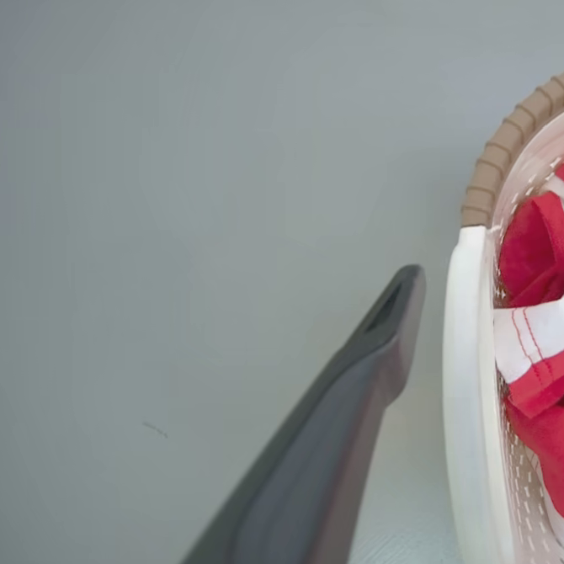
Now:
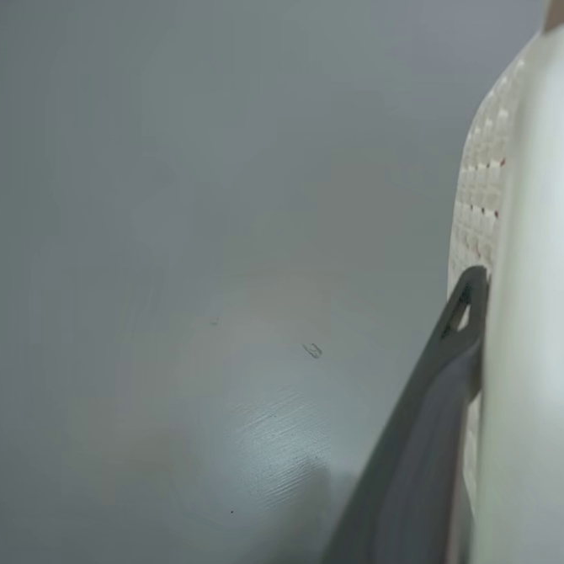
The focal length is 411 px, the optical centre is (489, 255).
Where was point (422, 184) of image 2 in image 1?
hidden
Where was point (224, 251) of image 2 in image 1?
[228, 484]
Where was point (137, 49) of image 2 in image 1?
[110, 222]
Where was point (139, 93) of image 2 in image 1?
[113, 278]
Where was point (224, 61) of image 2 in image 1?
[214, 216]
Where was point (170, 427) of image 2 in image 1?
out of view
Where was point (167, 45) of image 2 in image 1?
[145, 210]
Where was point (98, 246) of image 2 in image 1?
[74, 492]
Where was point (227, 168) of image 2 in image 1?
[225, 363]
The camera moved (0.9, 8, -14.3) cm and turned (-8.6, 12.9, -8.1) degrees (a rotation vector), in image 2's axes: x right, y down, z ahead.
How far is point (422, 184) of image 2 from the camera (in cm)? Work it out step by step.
In image 1: hidden, so can't triangulate
Depth by eye ~ 40.3 cm
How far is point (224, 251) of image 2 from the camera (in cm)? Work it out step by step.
In image 1: (228, 484)
Lens distortion: too large to triangulate
Depth by eye ~ 35.4 cm
